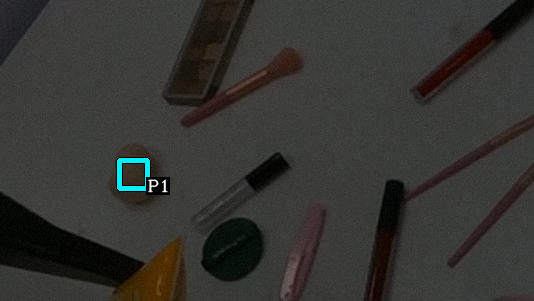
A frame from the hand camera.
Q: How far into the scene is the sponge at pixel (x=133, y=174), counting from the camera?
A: Roughly 606 millimeters
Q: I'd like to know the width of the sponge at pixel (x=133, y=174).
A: Roughly 40 millimeters
